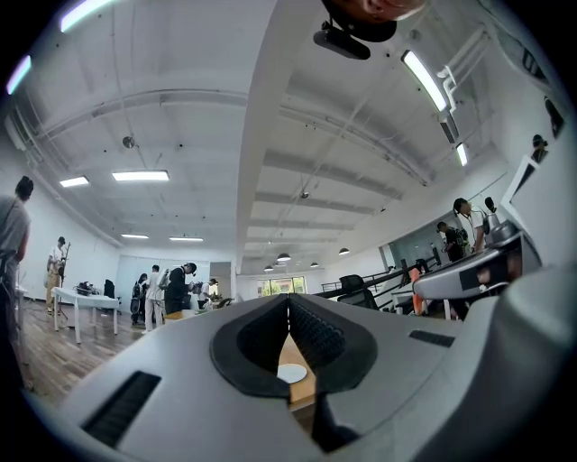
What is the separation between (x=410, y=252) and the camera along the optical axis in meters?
5.412

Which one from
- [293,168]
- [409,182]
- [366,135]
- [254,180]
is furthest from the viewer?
[409,182]

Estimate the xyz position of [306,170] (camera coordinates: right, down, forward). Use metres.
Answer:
(0.459, -1.418, 3.165)

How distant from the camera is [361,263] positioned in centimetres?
637.9

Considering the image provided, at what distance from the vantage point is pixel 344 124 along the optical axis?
195.8 centimetres

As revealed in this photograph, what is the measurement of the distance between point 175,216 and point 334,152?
5.528m

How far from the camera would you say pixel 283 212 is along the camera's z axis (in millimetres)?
5164

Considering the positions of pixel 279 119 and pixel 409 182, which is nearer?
pixel 279 119

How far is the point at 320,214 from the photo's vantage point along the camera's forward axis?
18.338ft

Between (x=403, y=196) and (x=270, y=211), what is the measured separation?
581.5cm

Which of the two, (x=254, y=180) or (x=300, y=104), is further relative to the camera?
(x=300, y=104)

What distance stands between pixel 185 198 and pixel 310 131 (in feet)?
12.715

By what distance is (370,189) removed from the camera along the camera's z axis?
3984 mm

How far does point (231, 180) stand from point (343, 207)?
4200mm

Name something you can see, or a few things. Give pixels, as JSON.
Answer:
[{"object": "plate", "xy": [291, 373]}]

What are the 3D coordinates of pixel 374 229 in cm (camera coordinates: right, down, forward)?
(420.1, 2.8, 600.0)

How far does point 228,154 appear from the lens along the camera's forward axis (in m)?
2.612

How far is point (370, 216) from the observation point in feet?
20.542
